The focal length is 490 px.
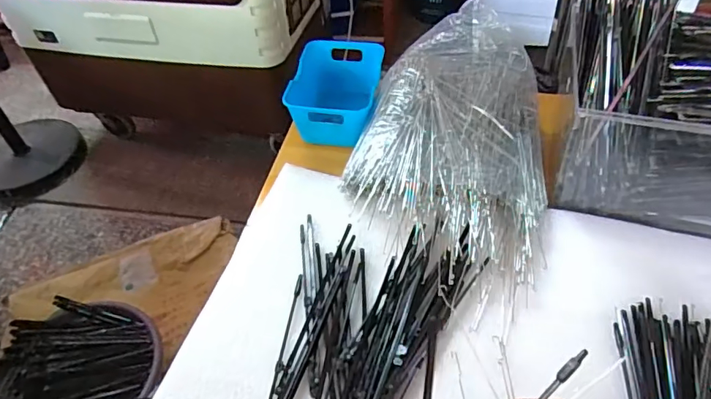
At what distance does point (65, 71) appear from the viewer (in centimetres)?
124.3

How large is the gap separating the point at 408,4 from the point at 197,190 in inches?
32.68

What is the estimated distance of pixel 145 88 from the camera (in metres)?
1.28

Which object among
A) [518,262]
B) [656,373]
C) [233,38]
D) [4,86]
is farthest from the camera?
[4,86]

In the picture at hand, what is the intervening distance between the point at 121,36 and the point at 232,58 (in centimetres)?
24.8

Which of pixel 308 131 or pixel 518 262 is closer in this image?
pixel 518 262

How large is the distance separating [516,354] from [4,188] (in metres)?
1.40

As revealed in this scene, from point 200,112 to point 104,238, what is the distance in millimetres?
400

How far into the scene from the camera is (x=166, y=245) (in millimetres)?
1105

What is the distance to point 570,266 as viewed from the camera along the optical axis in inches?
18.22

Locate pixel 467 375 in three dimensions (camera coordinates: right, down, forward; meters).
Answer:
(0.090, 0.142, 0.392)

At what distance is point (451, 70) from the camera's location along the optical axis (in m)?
0.60

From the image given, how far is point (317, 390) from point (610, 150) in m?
0.35

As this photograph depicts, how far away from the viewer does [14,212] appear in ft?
4.01

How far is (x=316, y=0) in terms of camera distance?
115.0 centimetres

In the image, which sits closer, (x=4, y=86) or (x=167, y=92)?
(x=167, y=92)

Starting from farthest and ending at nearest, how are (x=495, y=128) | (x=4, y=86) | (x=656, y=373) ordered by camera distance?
(x=4, y=86) > (x=495, y=128) > (x=656, y=373)

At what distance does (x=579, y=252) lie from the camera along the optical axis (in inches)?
18.59

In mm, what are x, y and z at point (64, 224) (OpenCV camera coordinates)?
(-716, 62, 1198)

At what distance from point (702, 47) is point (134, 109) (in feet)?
4.26

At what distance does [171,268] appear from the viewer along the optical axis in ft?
3.58

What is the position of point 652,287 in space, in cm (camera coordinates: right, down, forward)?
(27.0, 8.0, 44.2)

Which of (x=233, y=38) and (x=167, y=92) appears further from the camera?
(x=167, y=92)
